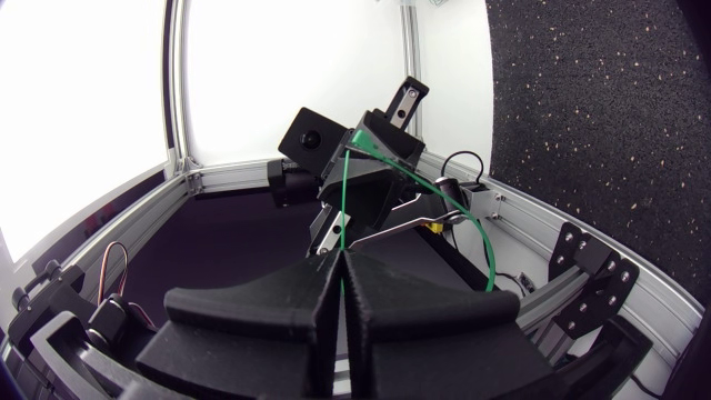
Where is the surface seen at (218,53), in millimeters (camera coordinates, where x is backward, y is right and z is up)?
(-623, -387, 408)

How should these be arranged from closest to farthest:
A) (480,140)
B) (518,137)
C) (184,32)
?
1. (518,137)
2. (480,140)
3. (184,32)

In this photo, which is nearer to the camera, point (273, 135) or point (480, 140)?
point (480, 140)

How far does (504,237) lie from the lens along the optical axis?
448mm

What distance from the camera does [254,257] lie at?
2.17 metres

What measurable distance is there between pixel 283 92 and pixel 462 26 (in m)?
0.54

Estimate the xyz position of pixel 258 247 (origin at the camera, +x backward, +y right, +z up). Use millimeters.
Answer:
(-2331, -851, -587)

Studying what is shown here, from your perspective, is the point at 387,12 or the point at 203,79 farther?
the point at 387,12

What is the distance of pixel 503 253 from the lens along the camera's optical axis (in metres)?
0.45

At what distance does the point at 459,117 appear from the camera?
57.7 cm

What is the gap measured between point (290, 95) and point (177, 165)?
415mm

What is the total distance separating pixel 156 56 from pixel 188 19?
0.17 meters

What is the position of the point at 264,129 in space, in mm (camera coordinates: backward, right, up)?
(-730, -244, 177)

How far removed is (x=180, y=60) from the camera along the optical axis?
578 millimetres

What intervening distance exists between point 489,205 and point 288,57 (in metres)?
0.67

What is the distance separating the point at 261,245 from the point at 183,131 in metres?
1.92

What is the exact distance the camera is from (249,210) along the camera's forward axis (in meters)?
2.96

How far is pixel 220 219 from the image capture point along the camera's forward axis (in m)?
2.91

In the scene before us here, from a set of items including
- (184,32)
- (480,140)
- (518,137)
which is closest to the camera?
(518,137)

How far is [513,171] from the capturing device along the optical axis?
1.324ft

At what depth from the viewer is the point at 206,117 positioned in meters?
0.68

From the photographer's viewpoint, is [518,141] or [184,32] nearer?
[518,141]

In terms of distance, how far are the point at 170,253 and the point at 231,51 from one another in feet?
7.44
